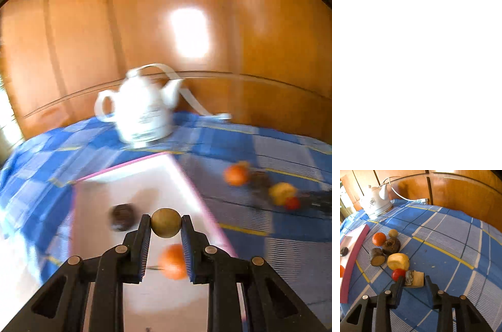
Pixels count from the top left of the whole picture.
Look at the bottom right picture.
Depth-wise, of the white electric kettle at (376, 203) and the small tan fruit at (393, 232), the nearer is the small tan fruit.
The yellow fruit at (398, 261) appears at a camera distance of 131 millimeters.
The estimated depth of the tray at (353, 250) from the camera is 165 millimeters.
A straight line from the tray at (353, 250) to the white electric kettle at (376, 203) would be 235 millimeters long.
From the lens, the blue checked cloth at (453, 239) is about 177 millimeters away.
The camera sees point (386, 275) at a depth of 142 millimeters.
